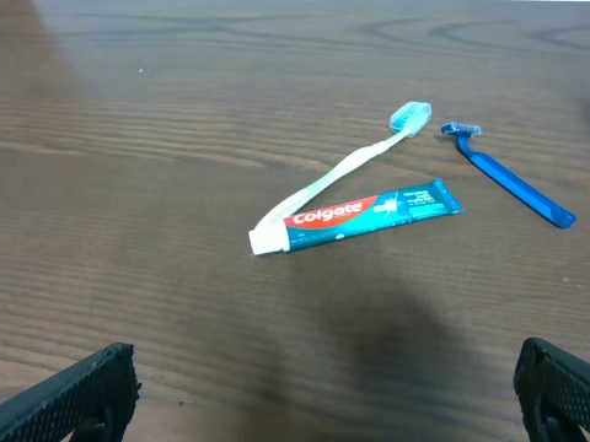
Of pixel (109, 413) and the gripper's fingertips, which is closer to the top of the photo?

The gripper's fingertips are nearer the top of the photo than pixel (109, 413).

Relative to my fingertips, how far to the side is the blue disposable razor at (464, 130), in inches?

4.7 inches right, more or less.

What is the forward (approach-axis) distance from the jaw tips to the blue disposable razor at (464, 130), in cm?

Roughly 25.3 centimeters ahead of the tips.

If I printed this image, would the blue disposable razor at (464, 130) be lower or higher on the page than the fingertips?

The blue disposable razor at (464, 130) is higher in the image.

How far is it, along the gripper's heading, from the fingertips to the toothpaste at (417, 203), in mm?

About 182 millimeters, forward only.

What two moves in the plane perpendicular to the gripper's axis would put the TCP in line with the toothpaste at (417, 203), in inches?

It's 2.7 inches right and 1.5 inches down in the gripper's frame.

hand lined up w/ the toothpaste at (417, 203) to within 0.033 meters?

Nope.

